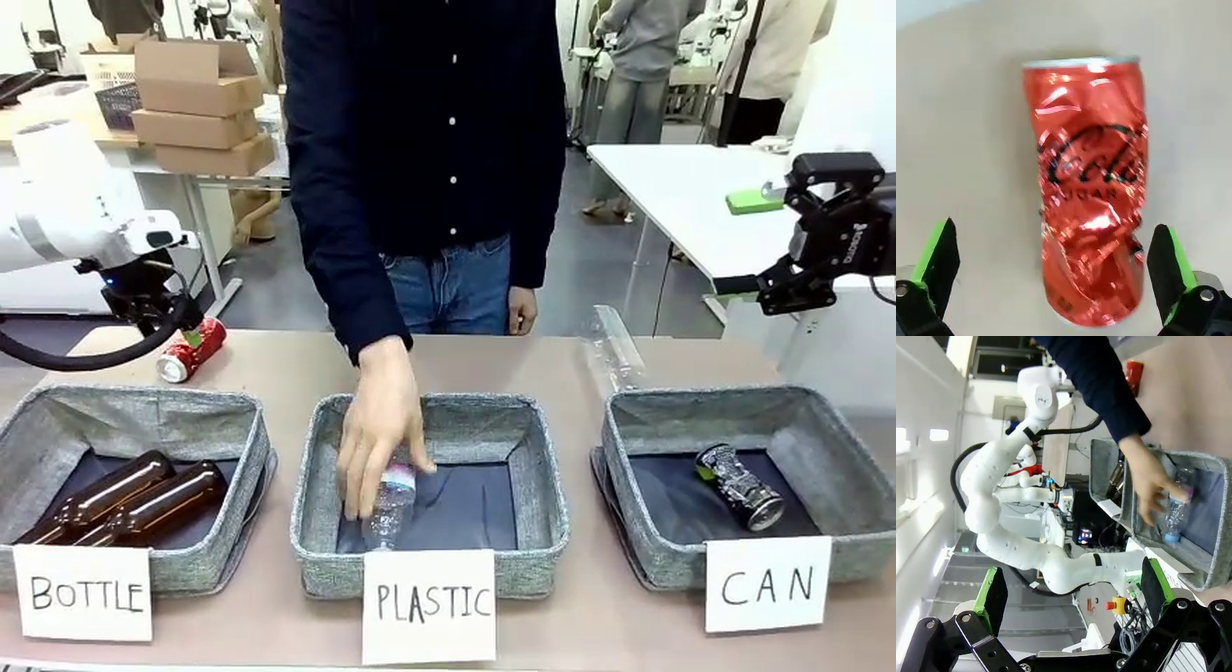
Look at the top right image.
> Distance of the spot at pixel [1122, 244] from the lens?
The z-distance from the camera to the spot at pixel [1122, 244] is 15.7 centimeters.
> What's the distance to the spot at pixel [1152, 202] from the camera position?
The spot at pixel [1152, 202] appears at a camera distance of 19.9 centimeters.
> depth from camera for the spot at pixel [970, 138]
In camera coordinates, the spot at pixel [970, 138] has a depth of 17.7 centimeters.
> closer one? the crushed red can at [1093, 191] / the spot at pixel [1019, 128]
Of the crushed red can at [1093, 191] and the spot at pixel [1019, 128], the shallower in depth is the crushed red can at [1093, 191].
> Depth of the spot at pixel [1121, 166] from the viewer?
The estimated depth of the spot at pixel [1121, 166] from the camera is 14.3 centimeters.
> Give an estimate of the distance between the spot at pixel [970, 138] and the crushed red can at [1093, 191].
The Euclidean distance from the spot at pixel [970, 138] to the crushed red can at [1093, 191] measures 7.3 centimeters.
